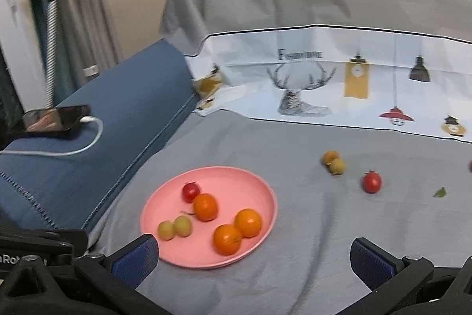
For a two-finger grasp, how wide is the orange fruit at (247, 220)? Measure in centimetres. It measures about 3.3 centimetres.
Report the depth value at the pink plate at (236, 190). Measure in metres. 0.473 metres, roughly.
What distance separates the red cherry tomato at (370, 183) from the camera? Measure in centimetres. It's roughly 44.4 centimetres from the lens.
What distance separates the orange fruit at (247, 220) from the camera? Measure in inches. About 15.4 inches.
